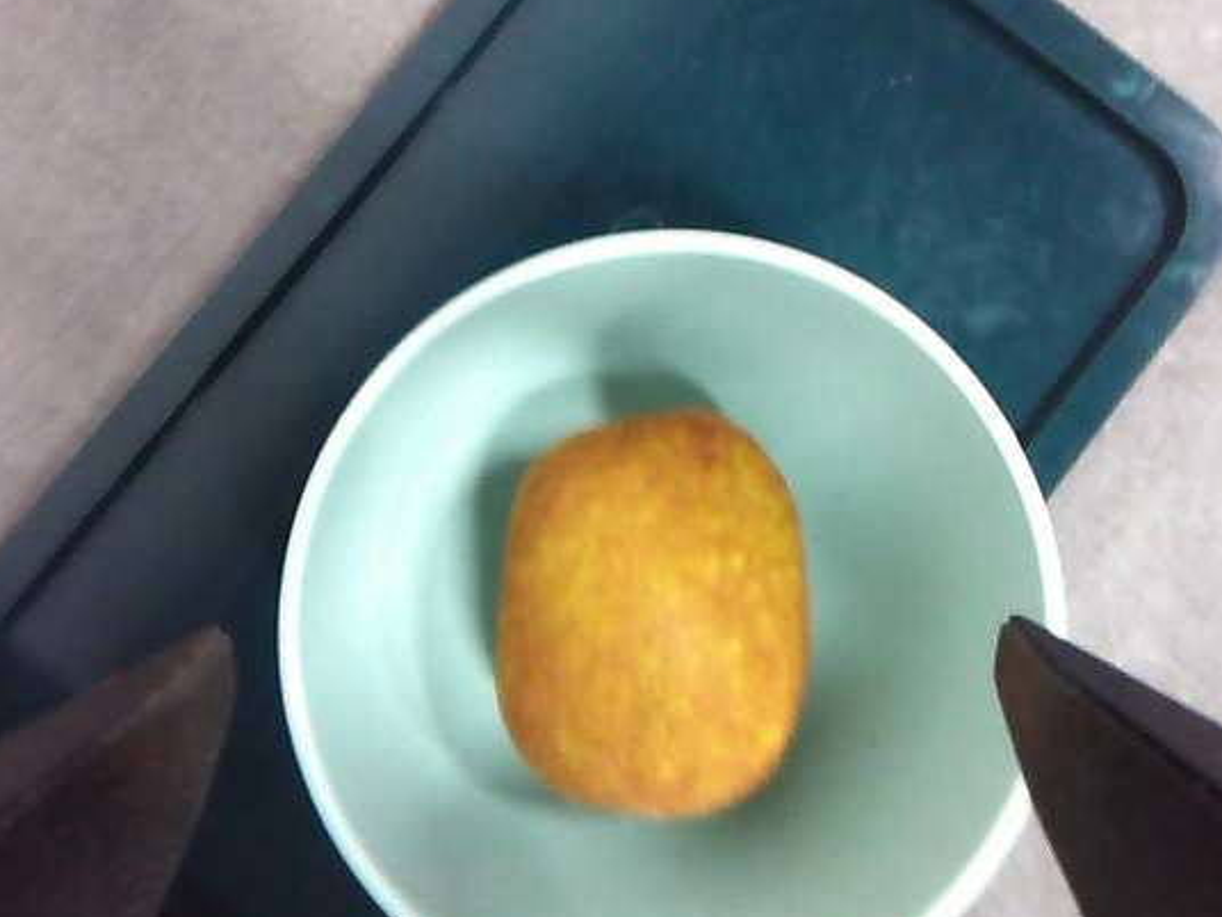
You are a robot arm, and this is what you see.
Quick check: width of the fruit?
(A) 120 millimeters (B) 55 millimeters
B
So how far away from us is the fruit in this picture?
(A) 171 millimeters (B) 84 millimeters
A
